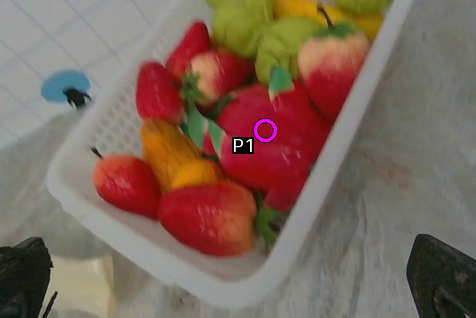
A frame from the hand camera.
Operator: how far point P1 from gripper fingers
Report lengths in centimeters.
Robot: approx. 18 cm
